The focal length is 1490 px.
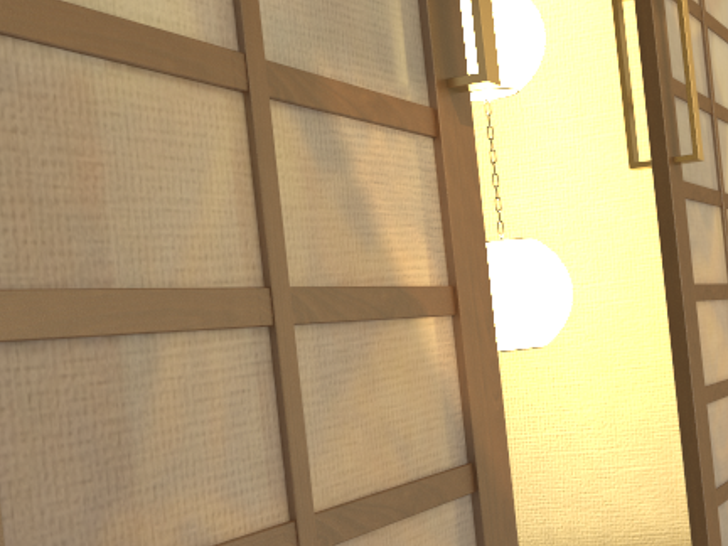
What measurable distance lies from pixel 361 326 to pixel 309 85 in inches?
8.4

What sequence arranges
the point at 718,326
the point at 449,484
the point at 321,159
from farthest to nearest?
the point at 718,326 → the point at 449,484 → the point at 321,159

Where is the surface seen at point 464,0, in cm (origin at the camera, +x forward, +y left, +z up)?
(405, -27, 73)

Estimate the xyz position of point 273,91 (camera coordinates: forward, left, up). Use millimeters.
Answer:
(1203, 71, 143)

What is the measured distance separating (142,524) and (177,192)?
9.3 inches

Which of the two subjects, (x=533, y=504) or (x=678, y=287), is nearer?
(x=678, y=287)

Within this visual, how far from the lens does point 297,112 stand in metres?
1.25

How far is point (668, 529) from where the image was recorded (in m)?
4.57

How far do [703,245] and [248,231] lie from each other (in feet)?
5.58

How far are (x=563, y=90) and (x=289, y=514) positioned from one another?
372cm

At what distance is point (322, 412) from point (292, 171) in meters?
0.20

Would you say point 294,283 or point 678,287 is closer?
point 294,283

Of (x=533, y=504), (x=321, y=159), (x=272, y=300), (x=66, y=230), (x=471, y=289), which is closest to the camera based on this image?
(x=66, y=230)

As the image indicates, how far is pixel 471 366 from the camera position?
1.52m

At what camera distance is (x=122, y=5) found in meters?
1.03

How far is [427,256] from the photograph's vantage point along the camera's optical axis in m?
1.47

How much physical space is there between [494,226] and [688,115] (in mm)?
2130

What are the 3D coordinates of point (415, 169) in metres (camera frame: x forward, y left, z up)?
(1.47, -0.05, 0.10)

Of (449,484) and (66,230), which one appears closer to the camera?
(66,230)

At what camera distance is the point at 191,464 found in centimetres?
103

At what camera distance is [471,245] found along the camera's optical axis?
61.3 inches

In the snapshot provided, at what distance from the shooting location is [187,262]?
3.48 feet

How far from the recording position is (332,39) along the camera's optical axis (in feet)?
4.36
